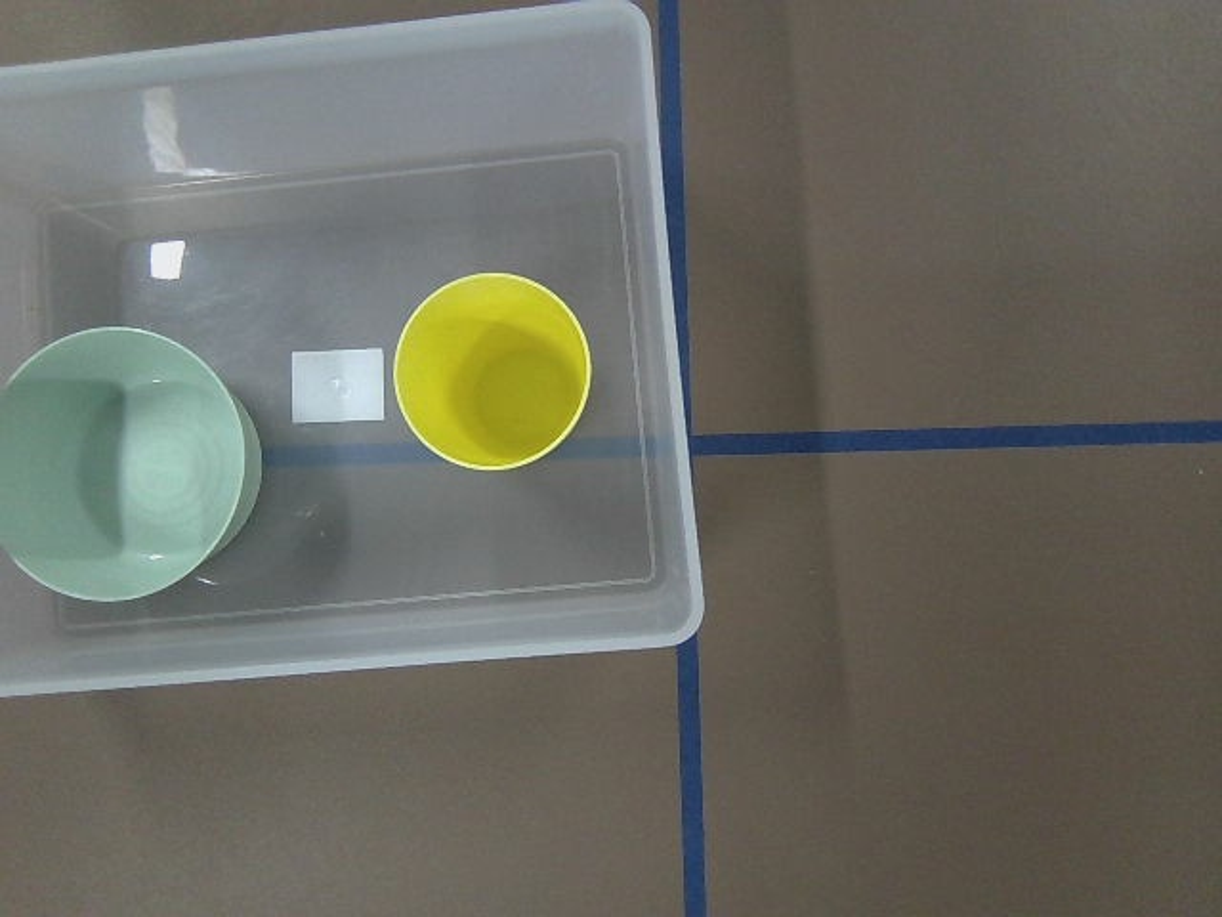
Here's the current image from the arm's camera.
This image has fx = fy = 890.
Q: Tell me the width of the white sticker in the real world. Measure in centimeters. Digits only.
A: 4.4
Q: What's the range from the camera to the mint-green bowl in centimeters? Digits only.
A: 42.7
